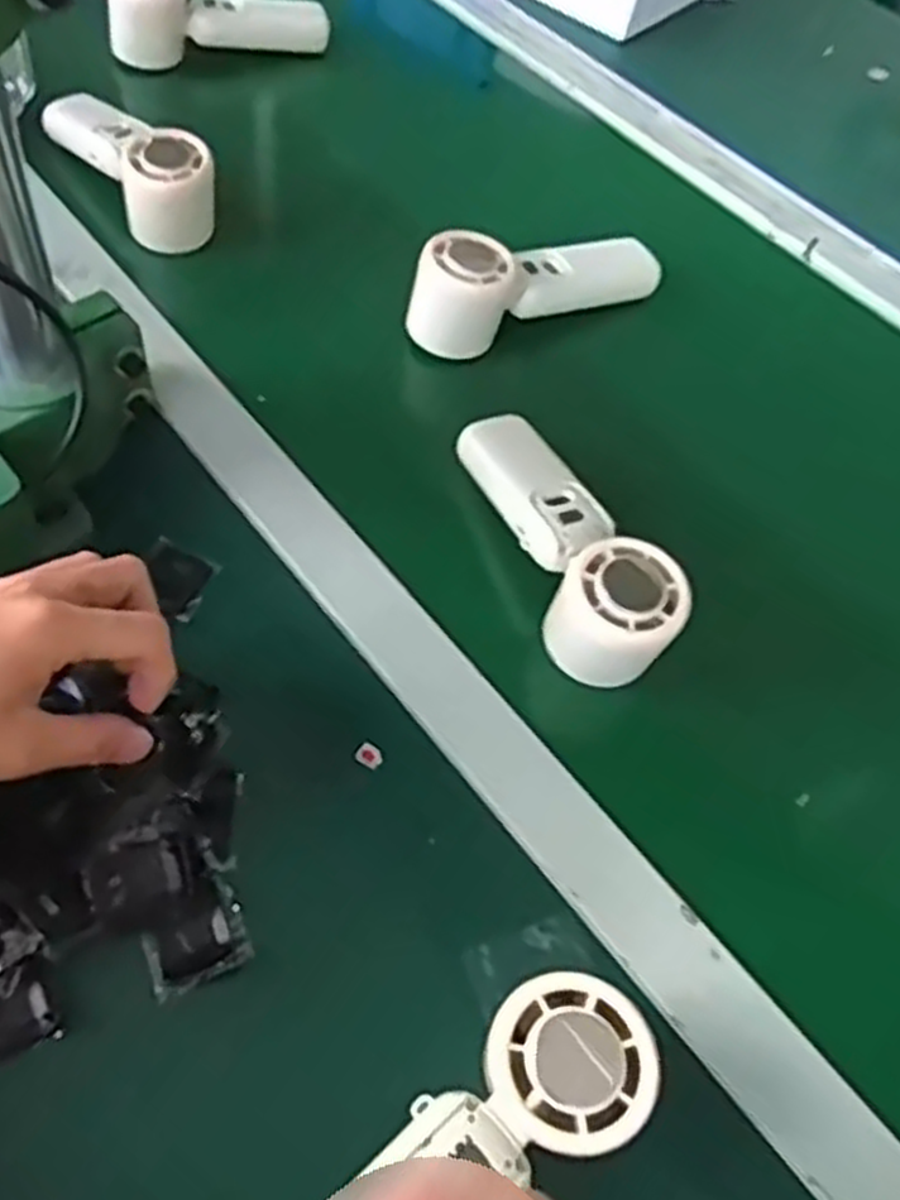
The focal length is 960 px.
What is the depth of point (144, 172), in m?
0.606
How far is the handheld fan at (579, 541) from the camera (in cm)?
48.9
